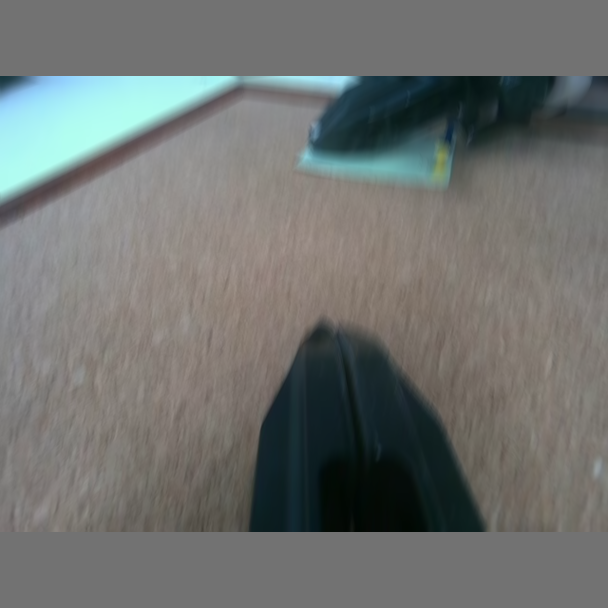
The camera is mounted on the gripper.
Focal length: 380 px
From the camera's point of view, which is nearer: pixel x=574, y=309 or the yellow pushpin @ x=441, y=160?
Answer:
pixel x=574, y=309
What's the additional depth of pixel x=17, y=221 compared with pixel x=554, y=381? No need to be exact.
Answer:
7 cm
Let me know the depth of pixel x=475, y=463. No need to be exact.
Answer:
9 cm
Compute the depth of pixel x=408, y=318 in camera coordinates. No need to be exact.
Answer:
12 cm
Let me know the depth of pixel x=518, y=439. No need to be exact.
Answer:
9 cm
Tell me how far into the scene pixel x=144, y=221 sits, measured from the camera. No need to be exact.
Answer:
17 cm
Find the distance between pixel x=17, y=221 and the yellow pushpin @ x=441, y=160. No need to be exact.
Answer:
20 cm
